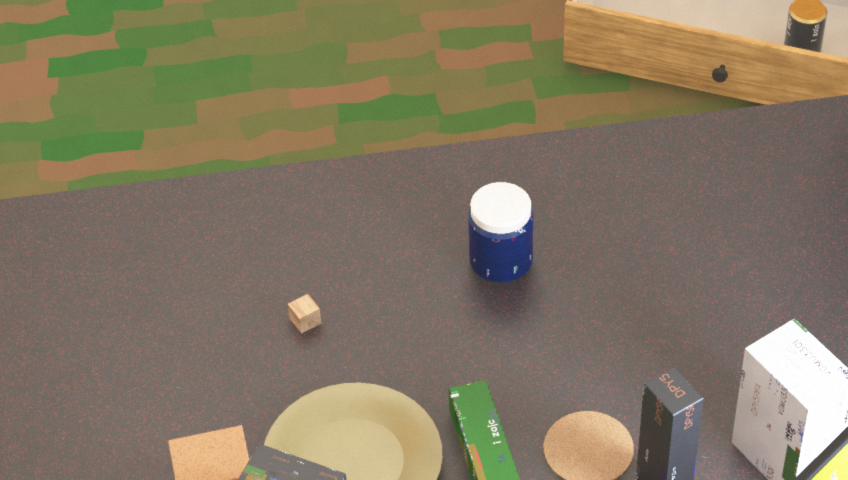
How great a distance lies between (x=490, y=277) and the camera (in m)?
2.33

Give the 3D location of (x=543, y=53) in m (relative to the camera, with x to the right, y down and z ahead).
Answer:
(0.215, -0.336, 3.606)

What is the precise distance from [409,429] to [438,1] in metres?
1.65

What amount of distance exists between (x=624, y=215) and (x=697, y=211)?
0.09 meters

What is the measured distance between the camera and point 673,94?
138.85 inches

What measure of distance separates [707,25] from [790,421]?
1677mm

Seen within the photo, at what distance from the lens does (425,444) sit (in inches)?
85.78

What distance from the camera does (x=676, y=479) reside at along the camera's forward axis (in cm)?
207.6

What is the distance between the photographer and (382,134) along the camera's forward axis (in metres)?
3.48

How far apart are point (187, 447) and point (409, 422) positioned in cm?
25.9

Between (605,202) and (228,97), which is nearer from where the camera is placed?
(605,202)

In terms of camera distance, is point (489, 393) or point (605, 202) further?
point (605, 202)

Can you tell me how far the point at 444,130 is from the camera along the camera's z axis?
137.27 inches

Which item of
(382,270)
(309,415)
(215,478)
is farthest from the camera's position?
(382,270)

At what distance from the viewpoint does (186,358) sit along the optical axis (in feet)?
7.49

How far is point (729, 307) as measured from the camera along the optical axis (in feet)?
7.57

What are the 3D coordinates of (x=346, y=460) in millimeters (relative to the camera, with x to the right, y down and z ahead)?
(-84, 240, 2178)
